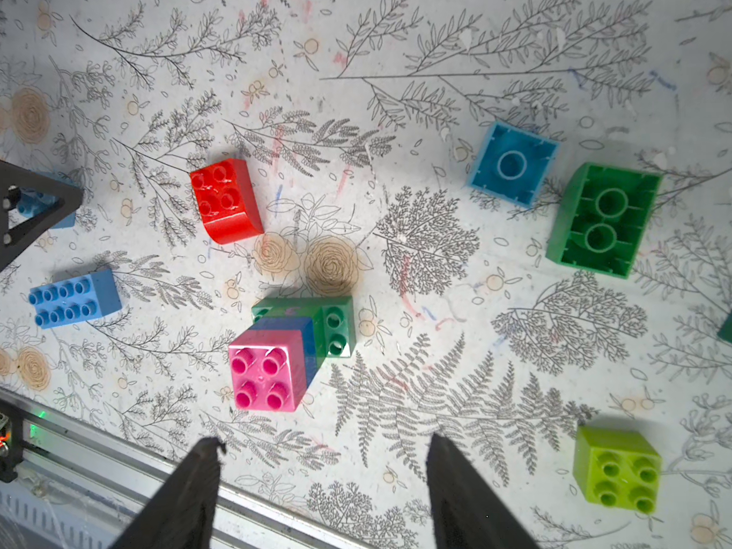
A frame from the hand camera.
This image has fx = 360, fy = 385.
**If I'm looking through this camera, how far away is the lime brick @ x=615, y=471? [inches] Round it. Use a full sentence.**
The lime brick @ x=615, y=471 has a depth from the camera of 7 in.

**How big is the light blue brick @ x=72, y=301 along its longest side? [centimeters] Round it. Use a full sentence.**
The actual length of the light blue brick @ x=72, y=301 is close to 7 cm.

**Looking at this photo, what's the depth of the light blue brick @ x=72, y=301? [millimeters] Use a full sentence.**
Relative to the camera, the light blue brick @ x=72, y=301 sits at a depth of 273 mm.

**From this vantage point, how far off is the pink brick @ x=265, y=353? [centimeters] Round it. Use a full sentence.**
The camera is separated from the pink brick @ x=265, y=353 by 17 cm.

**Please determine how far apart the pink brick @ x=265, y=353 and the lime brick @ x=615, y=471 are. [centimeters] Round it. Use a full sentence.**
As the crow flies, the pink brick @ x=265, y=353 to the lime brick @ x=615, y=471 is 19 cm.

